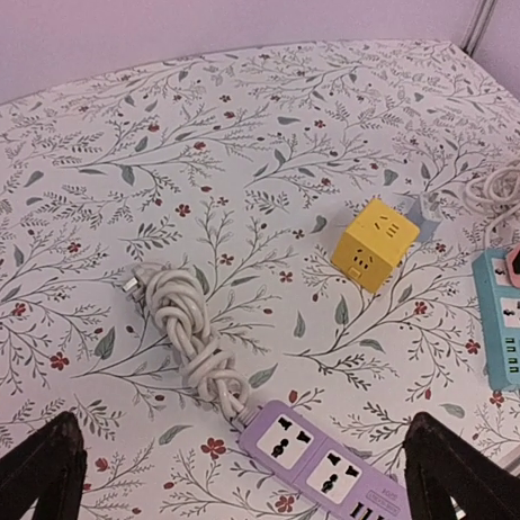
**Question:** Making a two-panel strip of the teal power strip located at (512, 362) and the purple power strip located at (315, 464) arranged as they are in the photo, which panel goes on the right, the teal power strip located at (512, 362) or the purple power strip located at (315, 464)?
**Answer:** The teal power strip.

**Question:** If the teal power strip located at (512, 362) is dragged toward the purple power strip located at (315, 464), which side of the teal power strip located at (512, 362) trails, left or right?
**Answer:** Right.

